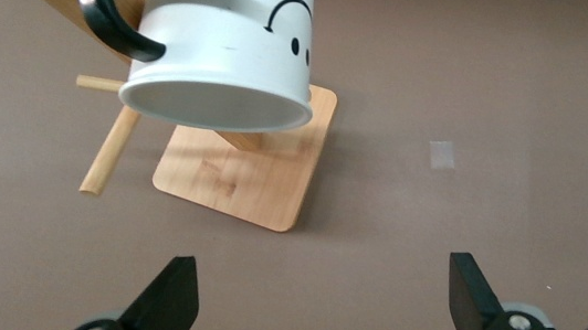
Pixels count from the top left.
Query: If a sensor reports each object's distance from the lens in meters, which reading would be higher, the wooden block @ (256, 187) or the cup?
[a] the wooden block
[b] the cup
Result: a
Query: Which side of the gripper, left or right, faces toward the wooden block @ (256, 187) in the camera image?
[a] right
[b] left
Result: b
Query: Without any mirroring error, which side of the gripper does the cup show up on in the camera image, right or left?
[a] right
[b] left
Result: b
Query: If you read the image row by row starting at the top edge, which of the cup or the wooden block @ (256, 187) comes up first?
[a] the wooden block
[b] the cup
Result: b
